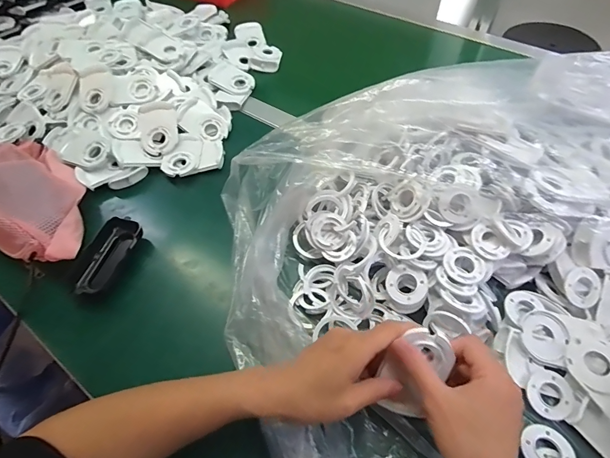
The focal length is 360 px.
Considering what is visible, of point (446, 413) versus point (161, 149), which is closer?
point (446, 413)

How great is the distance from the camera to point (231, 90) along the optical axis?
2.193ft

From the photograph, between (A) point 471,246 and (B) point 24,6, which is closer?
(A) point 471,246

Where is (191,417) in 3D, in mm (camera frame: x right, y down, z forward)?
(-93, 154, 297)

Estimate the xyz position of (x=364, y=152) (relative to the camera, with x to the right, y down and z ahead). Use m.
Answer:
(0.075, -0.096, 0.458)

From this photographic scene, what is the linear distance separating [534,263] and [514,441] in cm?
21.5

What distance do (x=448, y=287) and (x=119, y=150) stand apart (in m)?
0.50

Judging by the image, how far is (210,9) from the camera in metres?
0.83

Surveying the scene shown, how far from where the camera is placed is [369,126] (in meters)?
0.46

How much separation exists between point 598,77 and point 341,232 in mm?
325

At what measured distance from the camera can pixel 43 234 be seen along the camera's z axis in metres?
0.43

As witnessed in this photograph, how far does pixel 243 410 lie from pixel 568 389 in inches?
12.59

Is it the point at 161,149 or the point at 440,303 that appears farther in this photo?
the point at 161,149

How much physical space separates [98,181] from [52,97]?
229mm

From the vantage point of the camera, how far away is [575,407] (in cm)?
35.2

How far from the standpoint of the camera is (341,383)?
29.5cm

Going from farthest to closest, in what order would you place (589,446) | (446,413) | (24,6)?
1. (24,6)
2. (589,446)
3. (446,413)

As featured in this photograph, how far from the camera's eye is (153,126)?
572mm

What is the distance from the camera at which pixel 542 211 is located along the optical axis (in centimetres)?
39.6

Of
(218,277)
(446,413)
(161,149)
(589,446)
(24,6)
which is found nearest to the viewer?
(446,413)

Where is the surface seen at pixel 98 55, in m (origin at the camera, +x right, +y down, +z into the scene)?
(-0.369, -0.311, 0.650)

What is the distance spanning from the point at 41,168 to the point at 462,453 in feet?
1.94

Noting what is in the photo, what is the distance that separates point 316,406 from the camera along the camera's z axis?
29.0 cm
